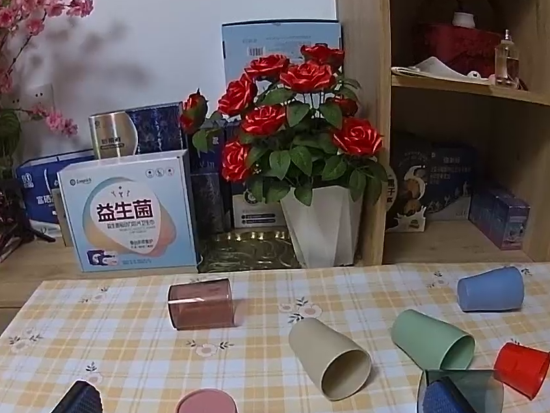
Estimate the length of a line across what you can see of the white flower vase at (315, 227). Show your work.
True size ≈ 13.4 cm
Endpoints: (288, 230), (359, 224)
Apparent size = sqrt((359 - 288)^2 + (230 - 224)^2) = 71 px
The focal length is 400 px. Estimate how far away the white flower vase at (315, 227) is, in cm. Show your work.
Depth = focal length * true size / apparent size = 400 * 13.4 / 71 = 75.5 cm
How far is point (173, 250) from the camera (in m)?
0.824
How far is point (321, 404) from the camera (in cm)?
45.7
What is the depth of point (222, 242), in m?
0.930
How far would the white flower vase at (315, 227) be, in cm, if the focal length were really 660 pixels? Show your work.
Depth = focal length * true size / apparent size = 660 * 13.4 / 71 = 124.6 cm
